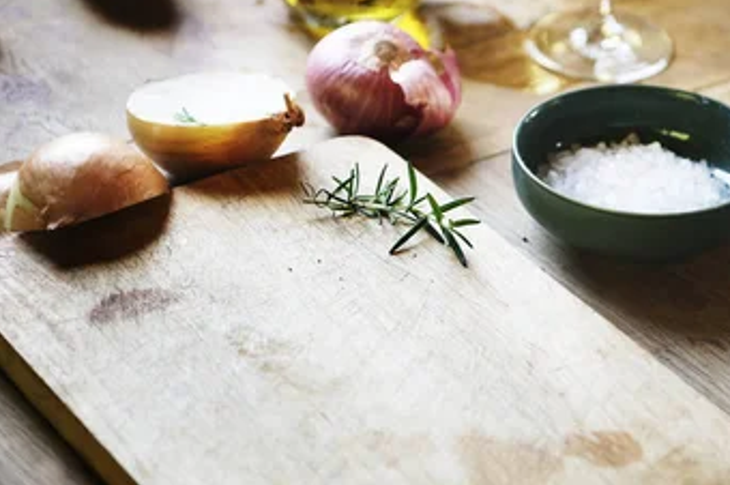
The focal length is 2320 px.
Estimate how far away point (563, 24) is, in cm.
119.4
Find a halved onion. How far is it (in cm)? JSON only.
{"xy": [211, 121], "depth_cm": 100.8}
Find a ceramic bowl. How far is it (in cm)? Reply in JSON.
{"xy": [651, 125], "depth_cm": 105.2}
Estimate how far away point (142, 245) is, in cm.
94.9
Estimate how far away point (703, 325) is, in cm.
96.0
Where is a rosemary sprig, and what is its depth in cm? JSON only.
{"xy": [396, 209], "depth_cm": 97.6}
